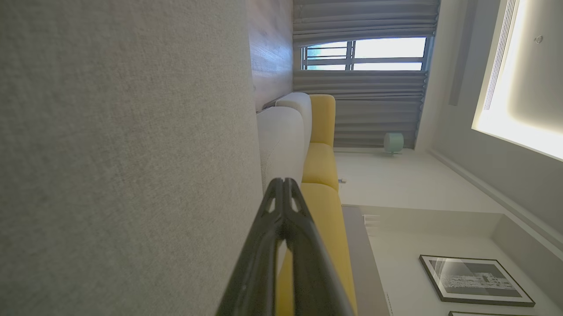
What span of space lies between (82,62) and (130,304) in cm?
13.6

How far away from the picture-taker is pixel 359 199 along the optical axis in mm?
2127

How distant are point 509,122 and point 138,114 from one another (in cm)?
321.5

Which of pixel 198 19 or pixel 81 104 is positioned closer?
pixel 81 104

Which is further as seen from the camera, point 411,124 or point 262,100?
point 411,124

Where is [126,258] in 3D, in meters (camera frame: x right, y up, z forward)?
(-0.090, -0.053, 0.121)

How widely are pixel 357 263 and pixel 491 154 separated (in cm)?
218.9

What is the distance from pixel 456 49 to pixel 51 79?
4.17 metres

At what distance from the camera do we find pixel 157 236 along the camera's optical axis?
5.66 inches

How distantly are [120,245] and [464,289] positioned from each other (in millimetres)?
2066

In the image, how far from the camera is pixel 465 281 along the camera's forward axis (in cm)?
148.4

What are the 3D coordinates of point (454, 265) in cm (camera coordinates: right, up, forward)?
(135.6, -77.5, 162.8)

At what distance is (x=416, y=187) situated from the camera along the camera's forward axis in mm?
2331

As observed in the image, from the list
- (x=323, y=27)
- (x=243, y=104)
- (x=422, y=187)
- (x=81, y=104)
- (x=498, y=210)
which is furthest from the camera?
(x=323, y=27)

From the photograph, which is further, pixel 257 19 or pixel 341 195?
pixel 341 195

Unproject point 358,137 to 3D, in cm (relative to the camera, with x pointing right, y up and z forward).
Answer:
(133.0, 52.0, 369.9)

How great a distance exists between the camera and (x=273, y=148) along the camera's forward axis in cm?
72.7

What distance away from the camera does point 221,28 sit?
0.23 m

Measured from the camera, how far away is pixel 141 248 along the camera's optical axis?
132 mm

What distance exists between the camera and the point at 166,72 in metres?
0.15

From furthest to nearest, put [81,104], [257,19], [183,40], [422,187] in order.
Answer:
1. [422,187]
2. [257,19]
3. [183,40]
4. [81,104]

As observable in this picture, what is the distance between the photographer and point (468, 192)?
7.200 ft
